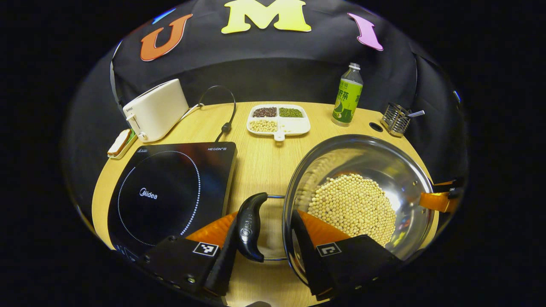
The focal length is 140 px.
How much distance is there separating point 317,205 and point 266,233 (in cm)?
8.4

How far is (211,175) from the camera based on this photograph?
17.1 centimetres

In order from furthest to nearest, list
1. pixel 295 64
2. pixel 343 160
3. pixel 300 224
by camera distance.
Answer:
pixel 295 64, pixel 343 160, pixel 300 224

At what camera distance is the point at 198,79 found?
0.402 m

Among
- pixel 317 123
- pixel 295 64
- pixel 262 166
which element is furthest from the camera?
pixel 295 64

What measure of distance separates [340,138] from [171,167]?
0.265 m

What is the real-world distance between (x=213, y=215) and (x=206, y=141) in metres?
0.219

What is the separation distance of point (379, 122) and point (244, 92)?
1.727ft

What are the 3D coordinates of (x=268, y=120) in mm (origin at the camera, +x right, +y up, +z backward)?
(-7, 101, -328)

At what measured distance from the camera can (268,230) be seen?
0.164 metres

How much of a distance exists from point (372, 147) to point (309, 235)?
0.614 feet

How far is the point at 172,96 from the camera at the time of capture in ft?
0.985

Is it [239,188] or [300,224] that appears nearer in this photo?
[300,224]

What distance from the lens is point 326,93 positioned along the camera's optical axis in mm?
478

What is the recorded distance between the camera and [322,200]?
0.180 meters

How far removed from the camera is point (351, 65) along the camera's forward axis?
21.2 centimetres

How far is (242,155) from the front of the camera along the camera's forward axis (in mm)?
261

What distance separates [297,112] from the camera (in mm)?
354

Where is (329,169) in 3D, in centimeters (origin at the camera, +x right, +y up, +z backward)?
(9.1, -2.4, -19.8)

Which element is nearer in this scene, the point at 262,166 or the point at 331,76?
the point at 262,166

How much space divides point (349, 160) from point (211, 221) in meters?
0.220

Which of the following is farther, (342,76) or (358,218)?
(342,76)

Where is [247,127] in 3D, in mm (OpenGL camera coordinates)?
(-57, 73, -303)
